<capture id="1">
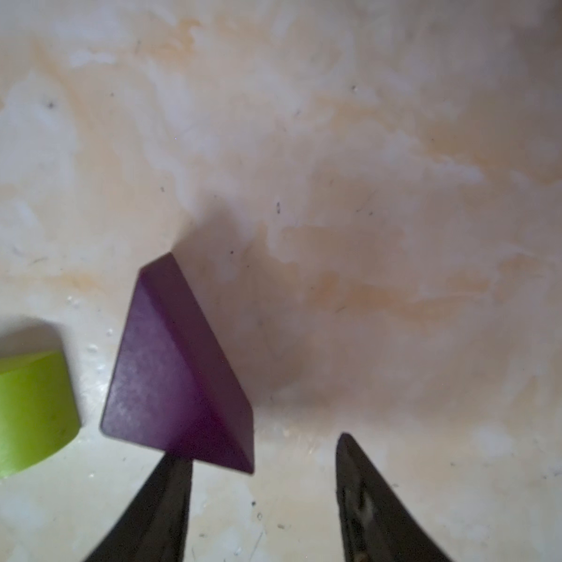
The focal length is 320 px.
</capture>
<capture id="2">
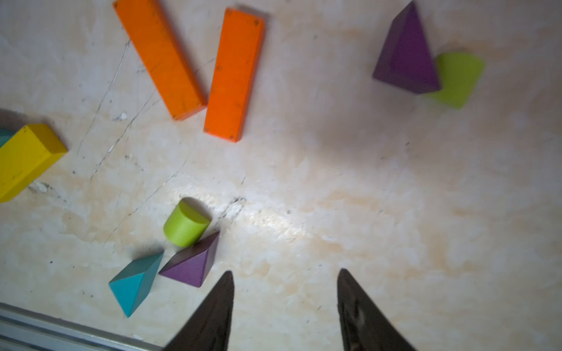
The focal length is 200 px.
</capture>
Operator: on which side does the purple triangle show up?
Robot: right
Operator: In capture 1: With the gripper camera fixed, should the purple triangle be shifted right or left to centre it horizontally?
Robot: right
